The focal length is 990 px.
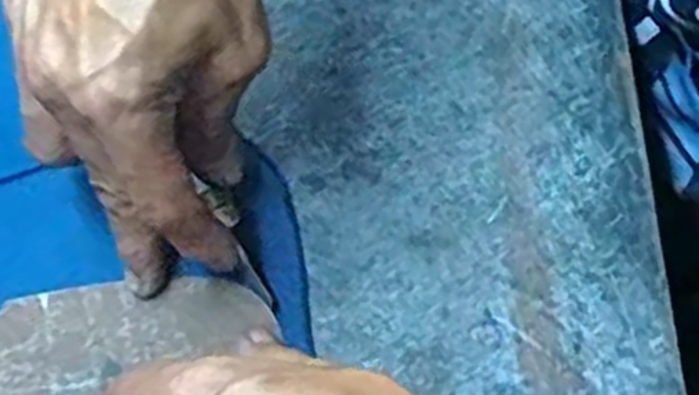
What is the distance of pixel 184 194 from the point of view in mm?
324

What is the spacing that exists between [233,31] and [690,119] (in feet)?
0.769

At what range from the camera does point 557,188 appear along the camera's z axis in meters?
0.397

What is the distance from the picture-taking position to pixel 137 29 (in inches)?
11.66

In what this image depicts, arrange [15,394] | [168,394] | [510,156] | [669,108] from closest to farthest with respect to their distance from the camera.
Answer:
[168,394] → [15,394] → [510,156] → [669,108]

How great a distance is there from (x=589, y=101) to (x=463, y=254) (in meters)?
0.086

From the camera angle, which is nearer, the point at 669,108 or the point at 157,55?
the point at 157,55

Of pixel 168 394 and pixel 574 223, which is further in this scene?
pixel 574 223

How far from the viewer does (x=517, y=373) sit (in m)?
0.369

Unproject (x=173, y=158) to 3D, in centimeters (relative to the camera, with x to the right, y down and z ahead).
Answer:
(-5.6, -1.2, 31.7)

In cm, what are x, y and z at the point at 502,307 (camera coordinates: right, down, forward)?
(5.9, 4.2, 37.8)

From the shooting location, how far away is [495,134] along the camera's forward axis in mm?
407

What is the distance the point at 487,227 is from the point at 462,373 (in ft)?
0.198

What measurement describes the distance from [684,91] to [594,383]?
0.494 feet

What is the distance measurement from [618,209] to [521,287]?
0.170 ft

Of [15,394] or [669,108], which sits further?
[669,108]

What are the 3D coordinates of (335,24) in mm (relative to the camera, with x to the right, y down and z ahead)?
(-6, -74, 428)

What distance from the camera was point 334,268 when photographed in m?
0.385

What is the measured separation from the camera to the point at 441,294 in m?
0.380

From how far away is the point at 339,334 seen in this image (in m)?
0.376

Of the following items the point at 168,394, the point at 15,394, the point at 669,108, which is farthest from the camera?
the point at 669,108

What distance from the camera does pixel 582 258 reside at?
0.385m

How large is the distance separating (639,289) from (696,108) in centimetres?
10.5
